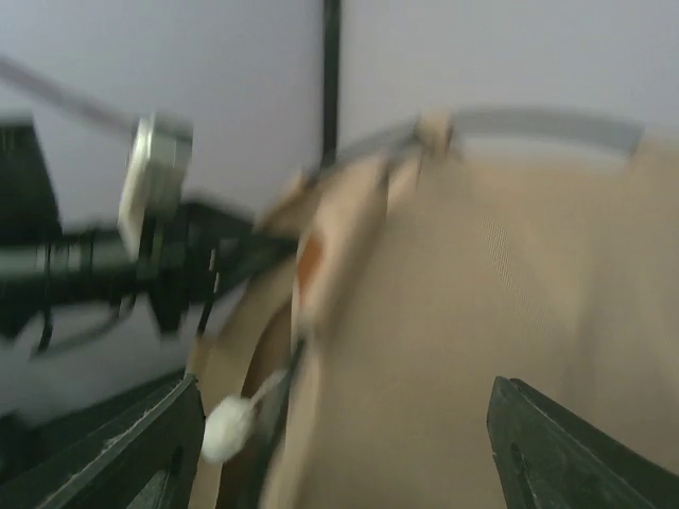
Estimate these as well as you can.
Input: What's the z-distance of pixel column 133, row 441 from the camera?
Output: 7.1 cm
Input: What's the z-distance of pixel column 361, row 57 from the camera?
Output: 88.7 cm
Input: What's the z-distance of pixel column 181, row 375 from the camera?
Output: 89.8 cm
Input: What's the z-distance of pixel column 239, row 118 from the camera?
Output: 86.1 cm
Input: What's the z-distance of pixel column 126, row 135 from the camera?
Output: 72.8 cm
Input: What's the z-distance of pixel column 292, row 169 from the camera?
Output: 99.0 cm
